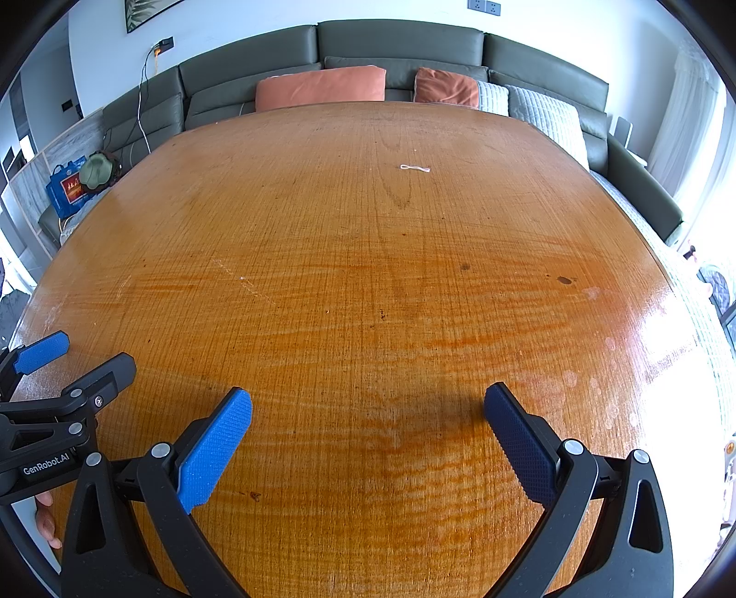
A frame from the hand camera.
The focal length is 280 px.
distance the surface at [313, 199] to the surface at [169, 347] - 15.4 cm.
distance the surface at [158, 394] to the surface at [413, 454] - 13.1 cm.
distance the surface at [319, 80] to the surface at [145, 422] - 125.3 cm.
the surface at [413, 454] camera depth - 10.5 cm.
